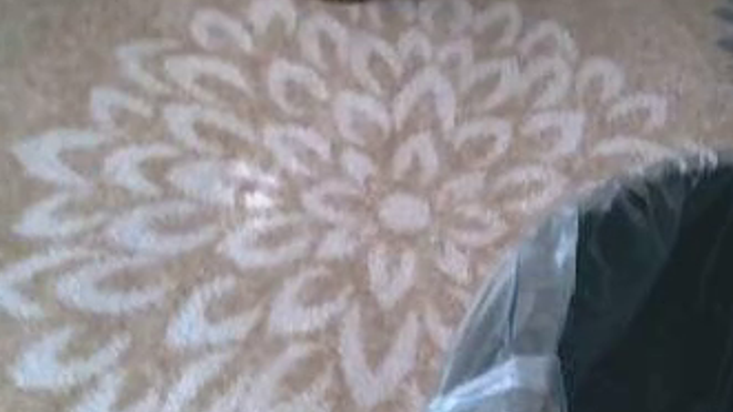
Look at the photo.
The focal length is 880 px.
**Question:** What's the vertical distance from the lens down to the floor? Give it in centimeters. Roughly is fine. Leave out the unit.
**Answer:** 43

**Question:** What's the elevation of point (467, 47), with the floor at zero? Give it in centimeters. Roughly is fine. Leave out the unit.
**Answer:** 0

